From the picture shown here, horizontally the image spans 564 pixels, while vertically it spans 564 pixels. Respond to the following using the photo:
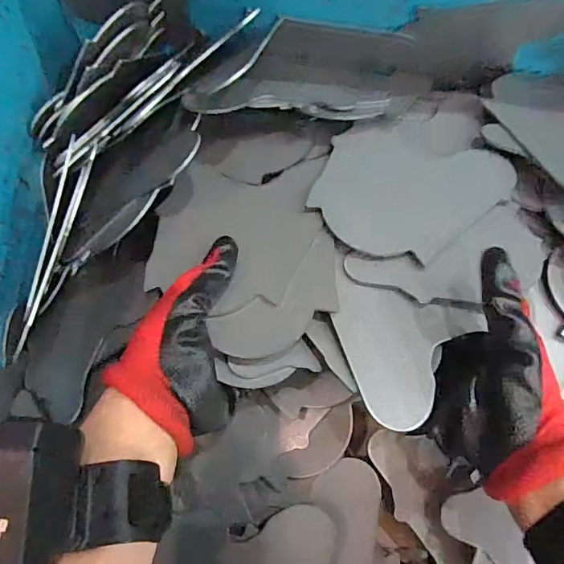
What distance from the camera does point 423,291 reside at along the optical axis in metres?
0.33

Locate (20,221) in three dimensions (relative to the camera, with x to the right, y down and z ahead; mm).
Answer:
(-215, -50, 399)

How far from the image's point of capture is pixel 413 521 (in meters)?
0.34

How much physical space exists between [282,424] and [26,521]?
0.668 ft

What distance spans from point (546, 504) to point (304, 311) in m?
0.17

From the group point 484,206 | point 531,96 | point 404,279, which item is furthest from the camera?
point 531,96

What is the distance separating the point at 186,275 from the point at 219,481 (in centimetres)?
16.1

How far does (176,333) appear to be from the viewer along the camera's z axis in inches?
11.07

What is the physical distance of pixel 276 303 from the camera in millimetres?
319

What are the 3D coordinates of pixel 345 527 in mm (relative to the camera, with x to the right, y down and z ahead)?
(45, 174, 344)

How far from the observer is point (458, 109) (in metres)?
0.43

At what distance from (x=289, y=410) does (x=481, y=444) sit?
0.13 m

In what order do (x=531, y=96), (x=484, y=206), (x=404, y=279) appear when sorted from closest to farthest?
(x=404, y=279)
(x=484, y=206)
(x=531, y=96)

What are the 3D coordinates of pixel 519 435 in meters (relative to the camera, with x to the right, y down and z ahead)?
(0.132, 0.085, 0.270)

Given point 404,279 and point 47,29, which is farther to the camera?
point 47,29

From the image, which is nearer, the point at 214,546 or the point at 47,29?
the point at 214,546

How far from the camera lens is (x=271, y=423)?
1.189 ft

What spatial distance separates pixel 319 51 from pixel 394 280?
0.24 metres

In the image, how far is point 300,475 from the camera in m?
0.35

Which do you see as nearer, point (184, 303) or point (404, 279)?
point (184, 303)

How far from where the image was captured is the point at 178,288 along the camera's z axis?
11.81 inches

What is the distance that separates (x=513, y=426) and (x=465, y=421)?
0.03 m

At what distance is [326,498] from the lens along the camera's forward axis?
0.35 m
